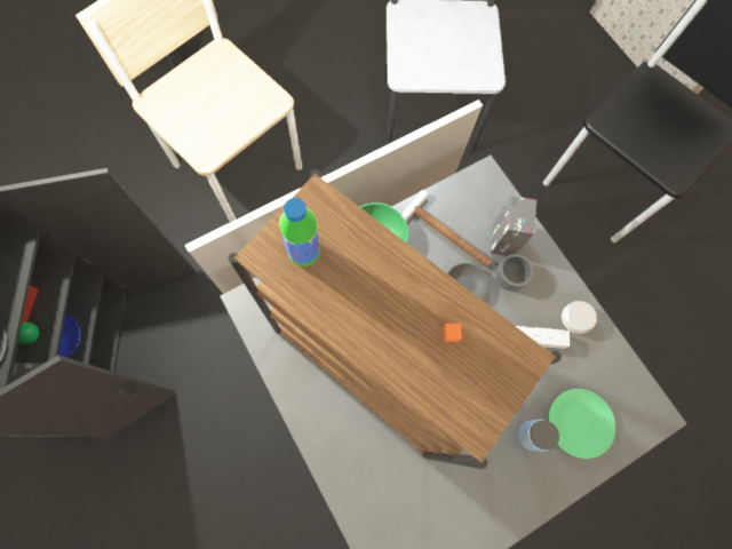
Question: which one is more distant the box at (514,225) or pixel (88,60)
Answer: pixel (88,60)

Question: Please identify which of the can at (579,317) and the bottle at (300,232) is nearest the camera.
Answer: the bottle

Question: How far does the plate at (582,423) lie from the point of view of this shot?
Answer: about 1.33 metres

